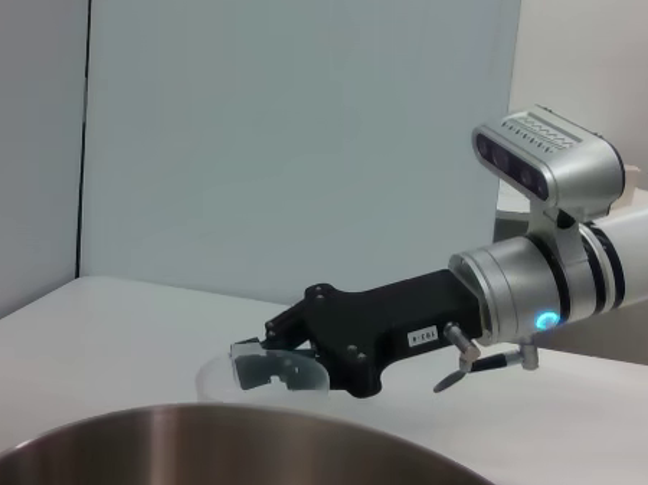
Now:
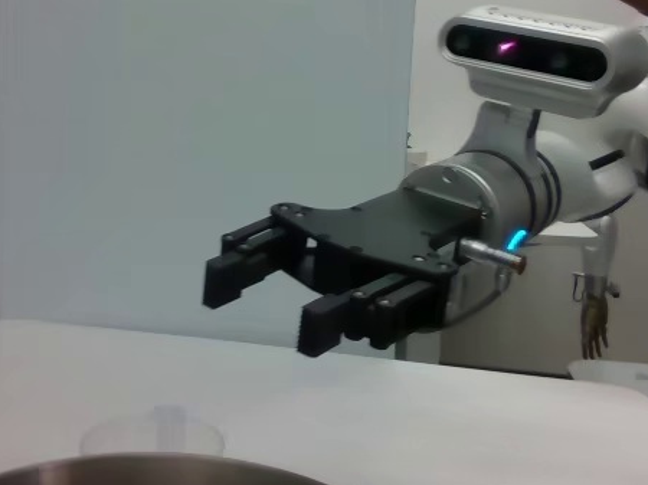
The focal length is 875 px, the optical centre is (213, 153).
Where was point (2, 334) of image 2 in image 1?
[91, 291]
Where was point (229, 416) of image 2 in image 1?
hidden
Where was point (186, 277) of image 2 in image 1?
[273, 243]
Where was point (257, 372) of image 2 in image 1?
hidden
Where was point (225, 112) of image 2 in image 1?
[319, 82]
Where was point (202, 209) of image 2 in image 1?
[292, 177]
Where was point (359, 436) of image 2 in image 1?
[446, 408]
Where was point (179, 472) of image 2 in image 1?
[281, 424]
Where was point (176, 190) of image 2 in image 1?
[267, 158]
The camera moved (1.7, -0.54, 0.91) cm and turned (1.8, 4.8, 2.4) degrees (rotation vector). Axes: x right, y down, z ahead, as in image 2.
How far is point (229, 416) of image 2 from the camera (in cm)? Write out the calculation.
In image 1: hidden, so can't triangulate
Estimated depth ~ 66.1 cm
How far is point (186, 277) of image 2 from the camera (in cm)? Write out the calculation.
In image 1: (273, 243)
Lens distortion: small
Without the rotation = (273, 243) rotated by (-1.8, -4.8, -2.4) degrees = (204, 270)
Disparity in x = 204 - 186 = 18 px
Pixels from centre = 204 - 213 = -9 px
Depth = (focal length * move right - pixels from centre * move ahead) / disparity = (875 * 1.7 - (-9) * 0.91) / 18 = (1487.5 - (-8.19)) / 18 = 1495.69 / 18 = 83.1 cm
